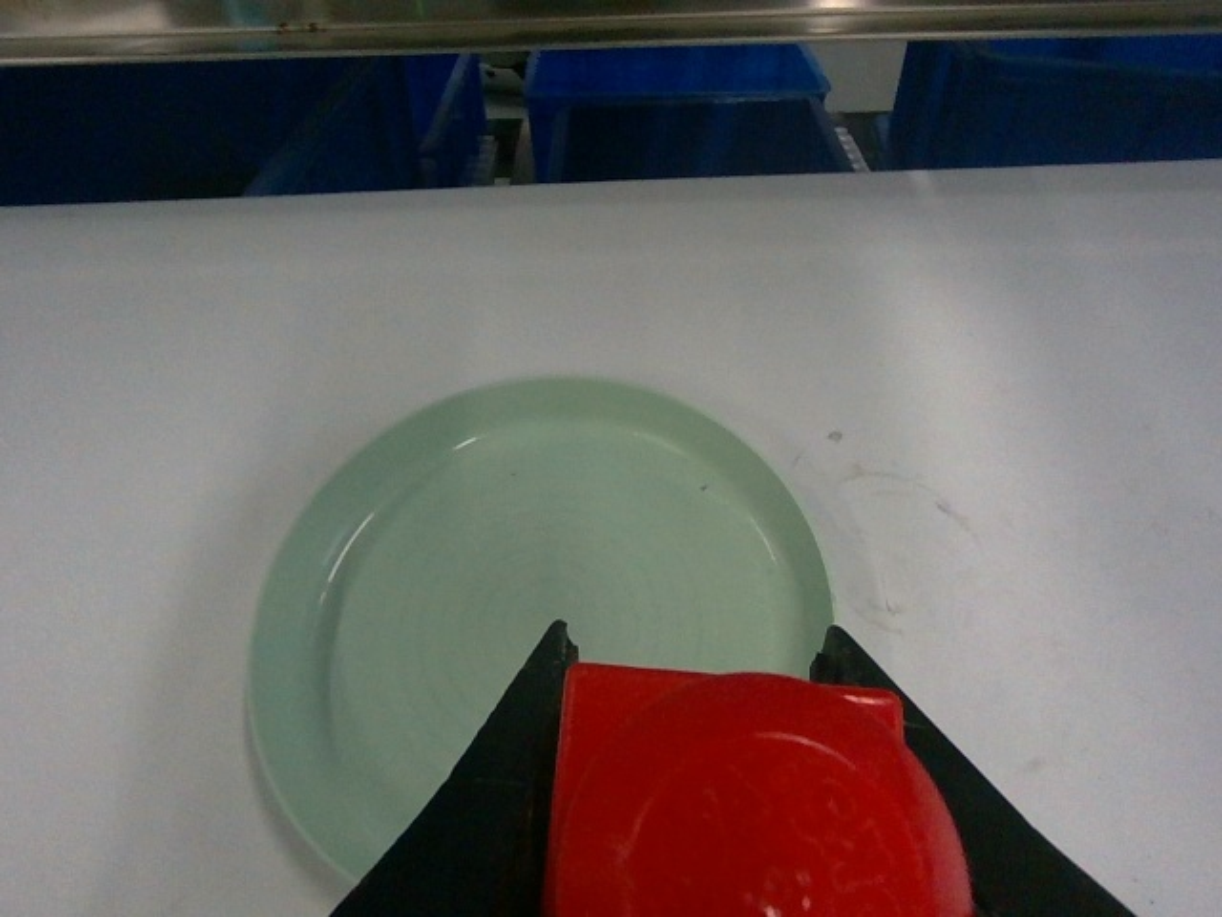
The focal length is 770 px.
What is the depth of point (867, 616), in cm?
25.9
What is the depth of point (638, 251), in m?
0.372
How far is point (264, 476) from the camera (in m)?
0.296
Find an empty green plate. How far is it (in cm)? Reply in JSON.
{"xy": [545, 574], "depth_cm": 26.7}
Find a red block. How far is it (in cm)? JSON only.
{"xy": [736, 793], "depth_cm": 5.8}
